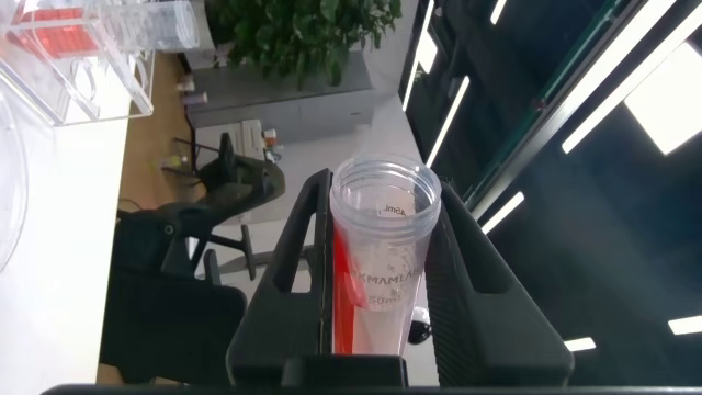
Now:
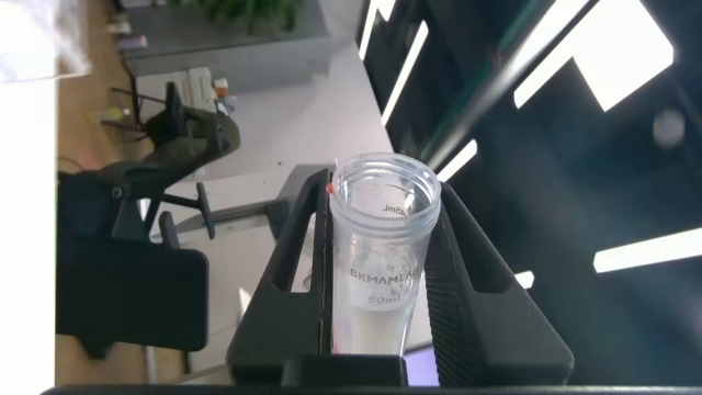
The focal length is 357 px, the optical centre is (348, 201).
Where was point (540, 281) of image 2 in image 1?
[601, 346]
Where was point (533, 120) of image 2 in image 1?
[583, 166]
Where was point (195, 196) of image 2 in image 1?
[240, 238]
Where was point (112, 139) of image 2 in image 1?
[170, 184]
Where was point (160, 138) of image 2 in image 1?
[212, 184]
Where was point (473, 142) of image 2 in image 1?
[519, 192]
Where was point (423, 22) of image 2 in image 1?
[466, 77]
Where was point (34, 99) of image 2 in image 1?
[106, 138]
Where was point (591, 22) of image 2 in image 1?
[642, 69]
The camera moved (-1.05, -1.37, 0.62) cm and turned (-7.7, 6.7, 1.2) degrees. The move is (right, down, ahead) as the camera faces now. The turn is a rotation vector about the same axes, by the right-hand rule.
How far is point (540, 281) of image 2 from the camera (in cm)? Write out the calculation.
Same point in image 1: (601, 346)
Lens distortion: small
Corrected for the turn = (601, 346) rotated by (7.7, -6.7, -1.2) degrees = (536, 281)
Shift in x = 536 − 540 = -4 px, too small to triangulate
Depth by eye ≈ 353.8 cm
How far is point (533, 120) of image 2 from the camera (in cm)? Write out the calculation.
Same point in image 1: (583, 166)
Lens distortion: small
Corrected for the turn = (583, 166) rotated by (7.7, -6.7, -1.2) degrees = (530, 116)
Shift in y = 116 − 120 = -4 px, too small to triangulate
Depth by eye ≈ 332.5 cm
